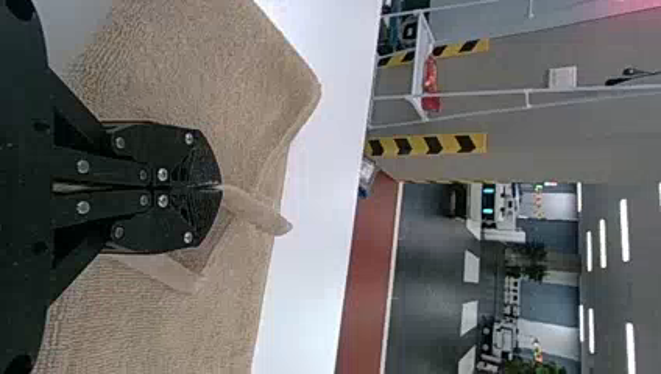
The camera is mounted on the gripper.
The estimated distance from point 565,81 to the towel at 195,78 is 2.052 m.
